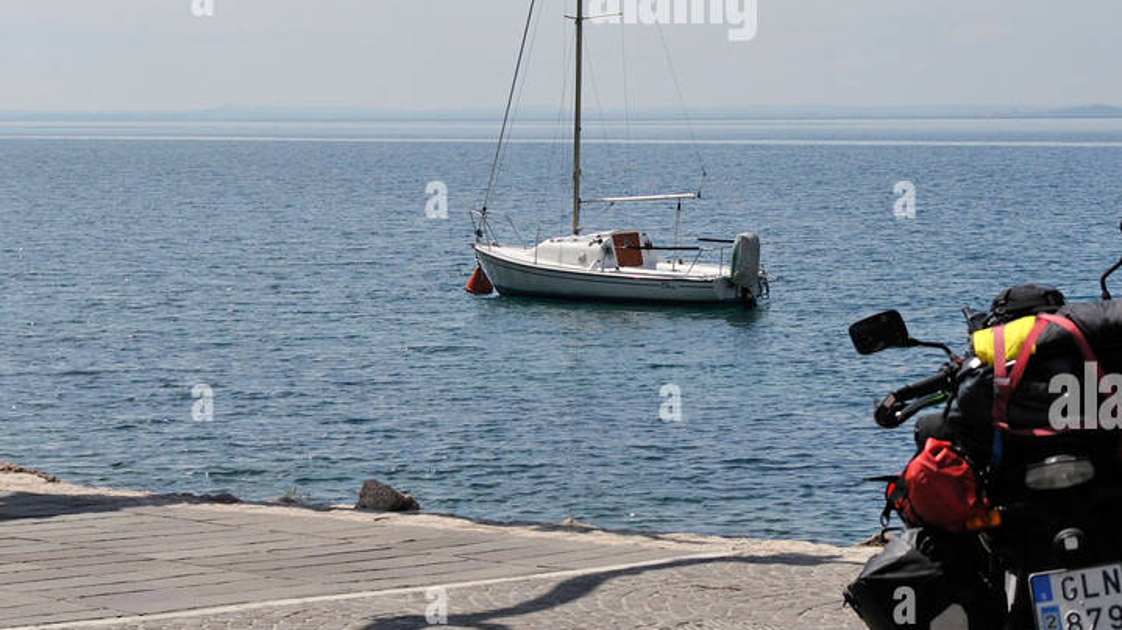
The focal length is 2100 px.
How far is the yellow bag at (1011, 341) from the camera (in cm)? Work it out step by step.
Edge pixels: (971, 342), (1035, 323)
Physical size ≈ 17.5 cm
Size in pixels = √((1035 − 971)² + (342 − 323)²) = 67 px
Distance from the camera = focal length × physical size ÷ size in pixels = 2100 × 17.5 ÷ 67 = 548.5 cm
